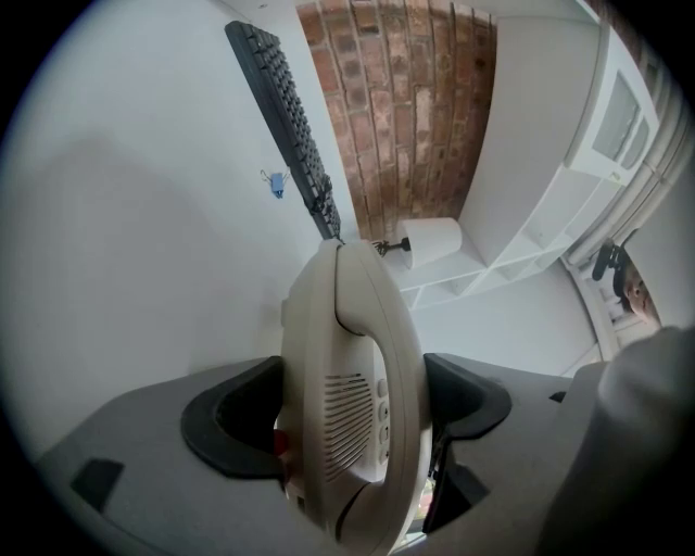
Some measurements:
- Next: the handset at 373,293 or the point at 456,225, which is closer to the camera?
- the handset at 373,293
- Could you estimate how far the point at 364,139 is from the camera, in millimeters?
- 384 millimeters
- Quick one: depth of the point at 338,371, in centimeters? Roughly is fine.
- 9 centimeters
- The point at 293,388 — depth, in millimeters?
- 89 millimeters
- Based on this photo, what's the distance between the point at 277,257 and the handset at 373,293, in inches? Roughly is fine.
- 5 inches
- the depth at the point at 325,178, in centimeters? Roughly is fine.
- 32 centimeters
